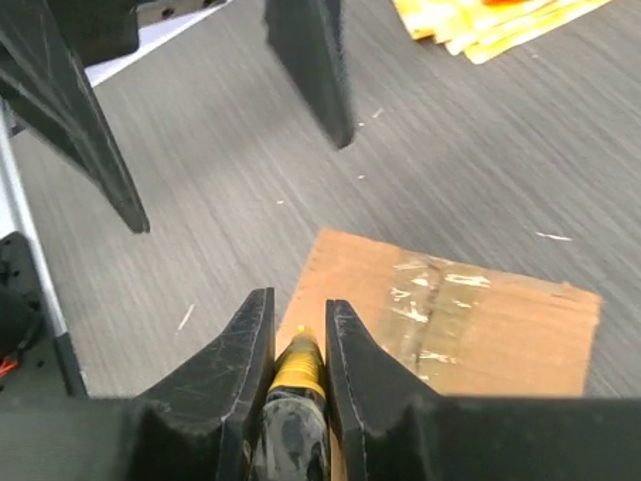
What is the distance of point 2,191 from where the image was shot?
57.2cm

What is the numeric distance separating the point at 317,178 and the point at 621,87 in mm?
260

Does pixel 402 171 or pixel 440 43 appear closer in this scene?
pixel 402 171

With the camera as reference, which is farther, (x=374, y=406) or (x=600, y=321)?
(x=600, y=321)

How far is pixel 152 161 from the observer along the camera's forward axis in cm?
54.0

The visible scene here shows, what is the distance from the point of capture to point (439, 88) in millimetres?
496

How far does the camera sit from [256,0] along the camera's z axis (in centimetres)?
60.8

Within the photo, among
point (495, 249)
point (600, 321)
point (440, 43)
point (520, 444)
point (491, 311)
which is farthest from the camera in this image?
point (440, 43)

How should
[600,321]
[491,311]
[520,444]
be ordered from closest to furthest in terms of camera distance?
[520,444], [491,311], [600,321]

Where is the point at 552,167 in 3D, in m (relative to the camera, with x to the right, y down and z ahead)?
(0.182, -0.057, 0.436)

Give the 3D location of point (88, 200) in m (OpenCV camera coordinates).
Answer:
(-0.228, -0.040, 0.539)

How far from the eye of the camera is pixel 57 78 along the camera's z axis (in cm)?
17.4

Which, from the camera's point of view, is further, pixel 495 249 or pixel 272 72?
pixel 272 72

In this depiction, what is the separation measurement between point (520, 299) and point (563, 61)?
0.923 feet

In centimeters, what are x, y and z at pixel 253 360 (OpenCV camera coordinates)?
(-1.2, 2.1, 9.7)

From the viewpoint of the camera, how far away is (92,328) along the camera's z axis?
472mm

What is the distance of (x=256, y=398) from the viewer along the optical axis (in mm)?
86

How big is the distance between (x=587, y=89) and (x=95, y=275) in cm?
45.4

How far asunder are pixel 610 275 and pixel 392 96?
23.7 cm

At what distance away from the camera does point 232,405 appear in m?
0.08

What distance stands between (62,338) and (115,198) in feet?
1.08

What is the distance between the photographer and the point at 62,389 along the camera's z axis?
1.452ft

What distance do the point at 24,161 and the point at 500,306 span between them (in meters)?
0.52
